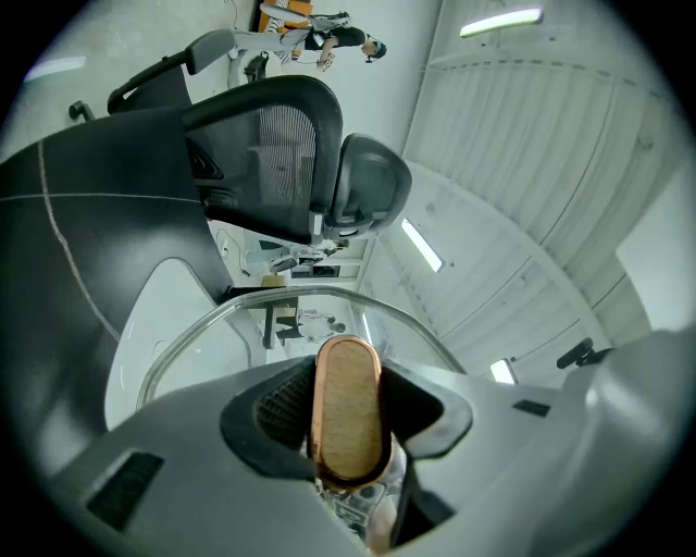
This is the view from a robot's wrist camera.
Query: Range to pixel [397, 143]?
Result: 257.3 centimeters.
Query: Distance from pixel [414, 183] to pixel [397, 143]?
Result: 89.1 centimeters.
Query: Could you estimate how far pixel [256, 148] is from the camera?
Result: 21.6 centimeters.
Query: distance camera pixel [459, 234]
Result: 191.2 centimeters.
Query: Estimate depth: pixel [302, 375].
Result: 8.6 centimeters.
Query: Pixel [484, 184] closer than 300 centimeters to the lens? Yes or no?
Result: Yes.
